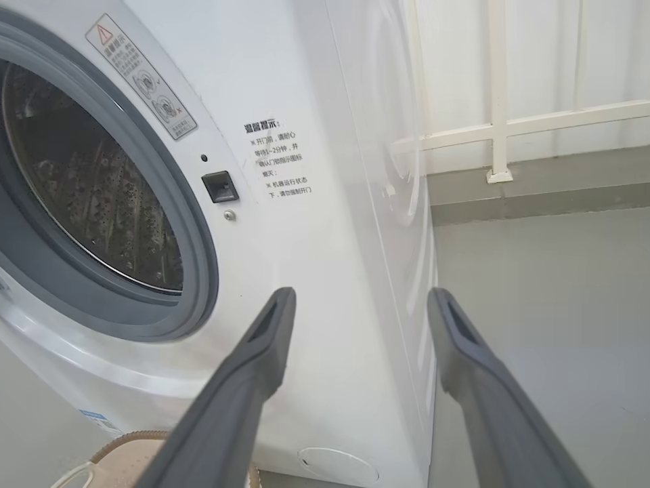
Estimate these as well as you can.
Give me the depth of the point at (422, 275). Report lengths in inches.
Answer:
17.8 in
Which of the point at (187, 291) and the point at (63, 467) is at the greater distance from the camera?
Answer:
The point at (63, 467)
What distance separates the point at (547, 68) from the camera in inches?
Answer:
29.5 in
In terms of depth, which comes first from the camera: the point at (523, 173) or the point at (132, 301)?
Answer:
The point at (132, 301)
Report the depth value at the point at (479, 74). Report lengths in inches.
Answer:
30.8 in
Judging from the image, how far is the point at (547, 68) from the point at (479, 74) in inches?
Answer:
6.4 in
